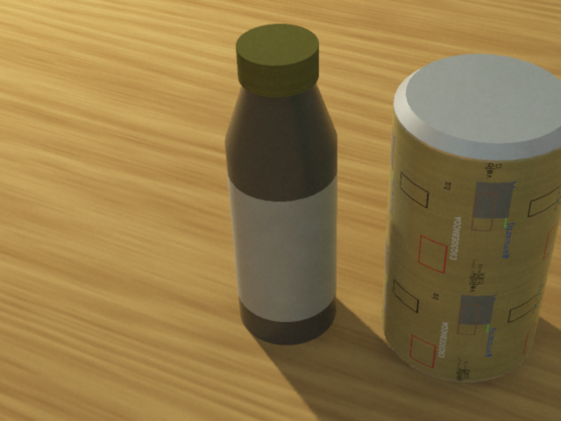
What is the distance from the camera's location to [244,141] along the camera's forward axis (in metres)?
0.335

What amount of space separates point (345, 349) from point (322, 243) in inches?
2.20

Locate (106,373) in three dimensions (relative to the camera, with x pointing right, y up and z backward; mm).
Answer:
(-75, -70, -387)

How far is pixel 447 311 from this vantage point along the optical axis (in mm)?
348

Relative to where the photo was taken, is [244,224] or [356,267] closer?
[244,224]

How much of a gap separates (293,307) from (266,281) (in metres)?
0.018

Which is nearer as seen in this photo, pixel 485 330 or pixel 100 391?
pixel 485 330

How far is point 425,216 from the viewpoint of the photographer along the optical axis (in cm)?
32.5

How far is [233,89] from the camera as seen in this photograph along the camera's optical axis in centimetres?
55.7

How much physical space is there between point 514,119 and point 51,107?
0.325 meters

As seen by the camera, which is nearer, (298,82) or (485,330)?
(298,82)

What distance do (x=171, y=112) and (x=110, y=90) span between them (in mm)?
48

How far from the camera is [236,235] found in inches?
14.59

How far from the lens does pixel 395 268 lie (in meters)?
0.358

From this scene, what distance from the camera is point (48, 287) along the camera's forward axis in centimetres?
42.9

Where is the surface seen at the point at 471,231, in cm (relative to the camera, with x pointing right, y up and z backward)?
(6.7, -0.8, -32.0)

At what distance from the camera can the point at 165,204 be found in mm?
473

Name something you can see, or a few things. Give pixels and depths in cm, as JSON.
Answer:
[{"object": "can", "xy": [471, 214], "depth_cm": 31.5}]
